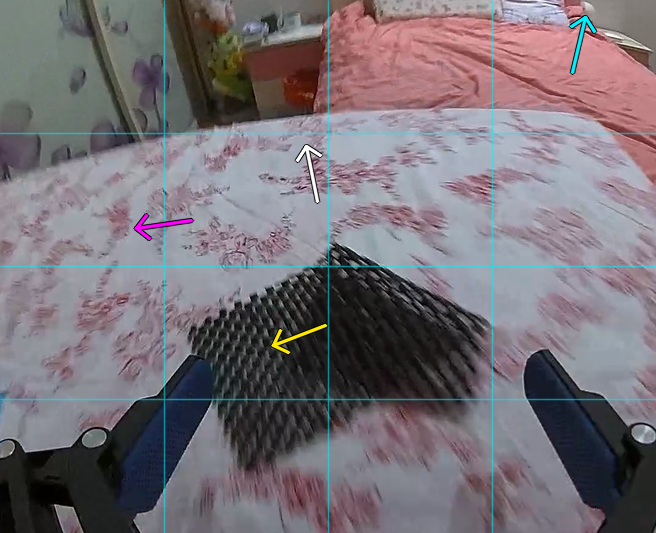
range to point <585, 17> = 141.3 centimeters
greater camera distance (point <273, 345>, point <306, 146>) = point <306, 146>
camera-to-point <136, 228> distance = 24.5 centimeters
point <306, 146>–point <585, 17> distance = 227.4 centimeters
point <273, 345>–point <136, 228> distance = 15.0 centimeters
